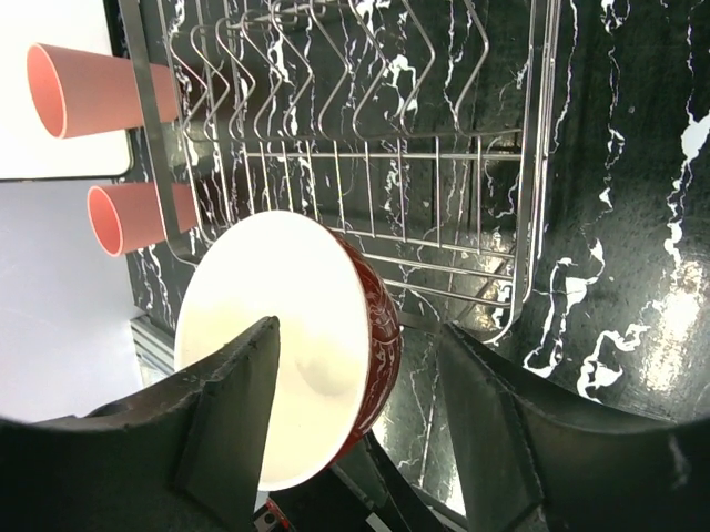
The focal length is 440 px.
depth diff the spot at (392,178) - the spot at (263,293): 13 cm
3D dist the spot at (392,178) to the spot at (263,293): 17 cm
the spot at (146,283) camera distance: 70 cm
